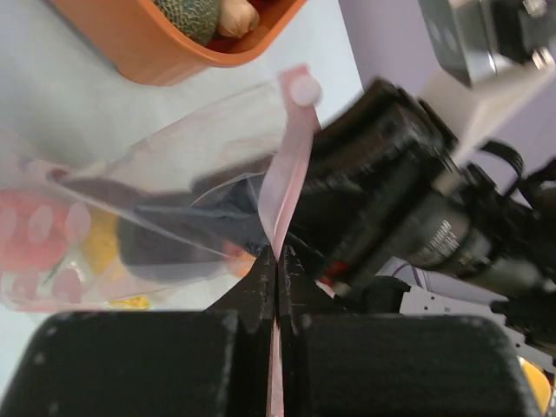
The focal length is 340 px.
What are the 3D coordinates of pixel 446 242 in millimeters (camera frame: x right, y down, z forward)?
(104, 22, 203)

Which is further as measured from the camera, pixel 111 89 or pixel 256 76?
pixel 256 76

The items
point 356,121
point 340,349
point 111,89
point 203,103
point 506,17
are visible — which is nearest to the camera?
point 340,349

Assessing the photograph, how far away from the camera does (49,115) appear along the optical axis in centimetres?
34.5

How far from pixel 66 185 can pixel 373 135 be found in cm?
30.0

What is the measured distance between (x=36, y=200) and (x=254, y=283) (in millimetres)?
318

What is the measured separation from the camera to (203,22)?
326 millimetres

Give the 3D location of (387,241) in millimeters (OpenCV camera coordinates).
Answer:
(61, 19, 186)

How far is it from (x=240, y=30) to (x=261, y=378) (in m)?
0.373

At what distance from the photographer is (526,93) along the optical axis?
0.519ft

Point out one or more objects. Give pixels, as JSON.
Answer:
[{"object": "bag", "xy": [130, 217]}, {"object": "pale-pink zipper", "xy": [291, 165]}]

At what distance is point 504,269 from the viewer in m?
0.227

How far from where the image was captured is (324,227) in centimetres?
20.4

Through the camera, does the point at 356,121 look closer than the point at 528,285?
Yes

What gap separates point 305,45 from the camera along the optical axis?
1.902 feet

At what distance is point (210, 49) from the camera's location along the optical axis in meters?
0.360

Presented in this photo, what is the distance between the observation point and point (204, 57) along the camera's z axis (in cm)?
28.0

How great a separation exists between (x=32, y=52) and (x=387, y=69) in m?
0.589
